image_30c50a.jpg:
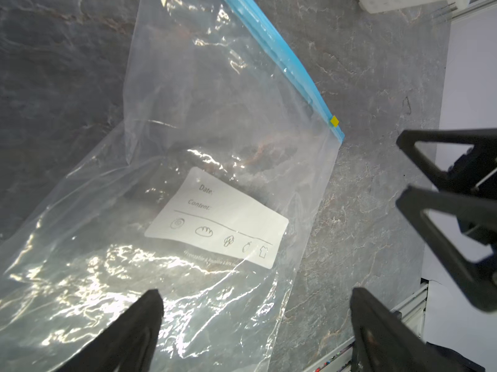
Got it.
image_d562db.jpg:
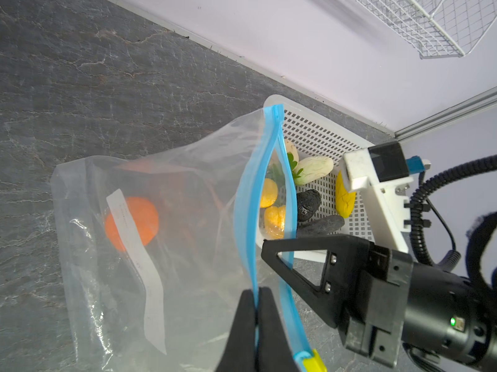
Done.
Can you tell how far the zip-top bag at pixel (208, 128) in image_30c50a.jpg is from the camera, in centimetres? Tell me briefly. I'd say 18.2 cm.
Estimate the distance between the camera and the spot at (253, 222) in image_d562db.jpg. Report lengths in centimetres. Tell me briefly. Close to 9.7 cm.
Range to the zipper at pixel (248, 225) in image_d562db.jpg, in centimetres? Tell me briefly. Somewhere near 9.6 cm.
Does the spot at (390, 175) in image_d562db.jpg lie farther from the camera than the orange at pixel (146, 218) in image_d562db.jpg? no
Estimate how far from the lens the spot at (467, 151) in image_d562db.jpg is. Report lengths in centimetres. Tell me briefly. Depth: 62.2 cm.
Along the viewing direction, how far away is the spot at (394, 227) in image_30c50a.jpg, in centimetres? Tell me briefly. 43.0 cm or so.
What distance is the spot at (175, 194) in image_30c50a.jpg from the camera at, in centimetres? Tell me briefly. It's roughly 17.1 cm from the lens.
